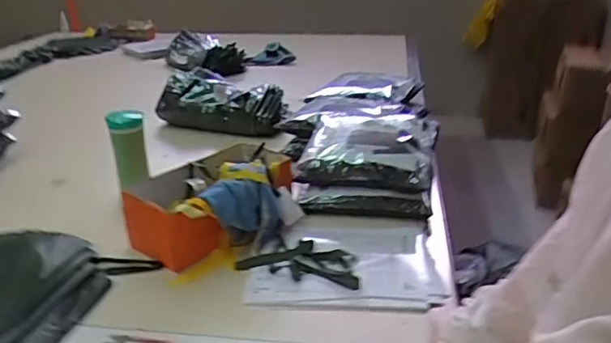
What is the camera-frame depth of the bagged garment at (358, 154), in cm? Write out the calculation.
Edge pixels: (304, 149), (432, 159)
Actual span across the line of sight: about 29.5 cm
Span in the image = sqrt((432 - 304)^2 + (159 - 149)^2) = 128 px
Focal length: about 550 px
Depth = focal length * actual span / span in the image = 550 * 29.5 / 128 = 126.8 cm
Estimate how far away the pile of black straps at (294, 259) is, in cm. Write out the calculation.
Edge pixels: (234, 262), (359, 280)
Actual span across the line of sight: about 22.4 cm
Span in the image = sqrt((359 - 234)^2 + (280 - 262)^2) = 126 px
Depth = focal length * actual span / span in the image = 550 * 22.4 / 126 = 97.8 cm
